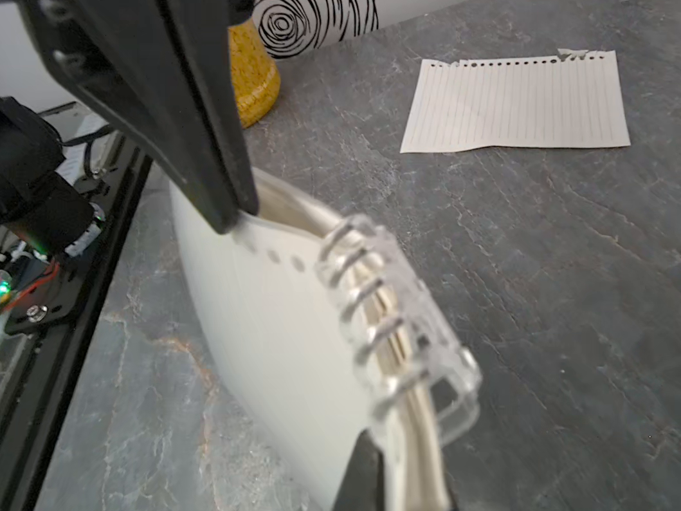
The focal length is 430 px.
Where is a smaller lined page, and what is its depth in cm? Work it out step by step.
Pixel: (537, 100)
Opposite edges: (412, 105), (621, 98)
Size in pixels = sqrt((621 - 412)**2 + (105 - 98)**2) = 209 px
True size ~ 20.6 cm
Distance = focal length * true size / size in pixels = 430 * 20.6 / 209 = 42.4 cm
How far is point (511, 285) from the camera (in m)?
0.315
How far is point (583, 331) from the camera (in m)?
0.282
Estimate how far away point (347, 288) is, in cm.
9.0
